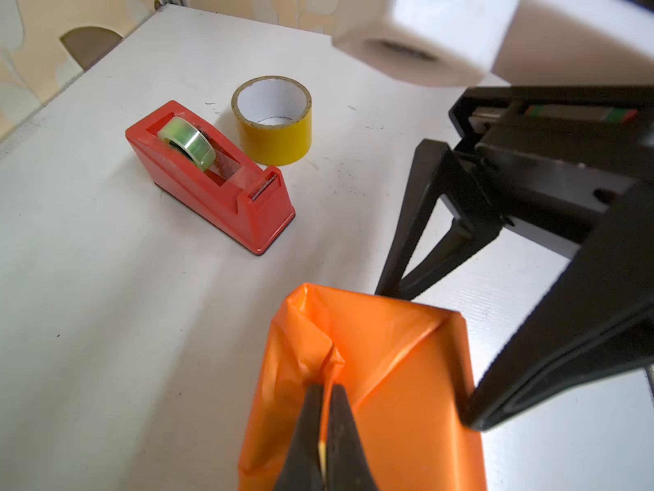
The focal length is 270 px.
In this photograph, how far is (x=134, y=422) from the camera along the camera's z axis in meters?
0.202

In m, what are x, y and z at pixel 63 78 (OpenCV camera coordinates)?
(-0.391, -0.232, 0.406)

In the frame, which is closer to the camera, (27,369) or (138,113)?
(27,369)

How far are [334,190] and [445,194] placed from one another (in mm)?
186

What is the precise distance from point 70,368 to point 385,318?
0.254 meters

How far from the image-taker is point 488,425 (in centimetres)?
9.7

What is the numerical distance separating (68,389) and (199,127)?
22.5 cm

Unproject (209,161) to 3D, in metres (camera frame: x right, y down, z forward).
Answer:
(-0.105, -0.071, 0.245)

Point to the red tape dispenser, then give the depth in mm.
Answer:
(212,178), 241 mm

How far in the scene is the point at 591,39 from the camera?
6.6 cm

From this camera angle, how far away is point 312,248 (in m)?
0.276

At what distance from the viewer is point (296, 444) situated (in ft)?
0.219

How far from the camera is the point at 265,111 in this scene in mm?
350

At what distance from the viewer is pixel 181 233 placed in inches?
10.96

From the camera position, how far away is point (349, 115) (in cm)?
37.6

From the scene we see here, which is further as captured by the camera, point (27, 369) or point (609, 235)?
point (27, 369)

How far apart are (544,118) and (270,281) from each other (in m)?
0.220

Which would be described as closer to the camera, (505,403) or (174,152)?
(505,403)
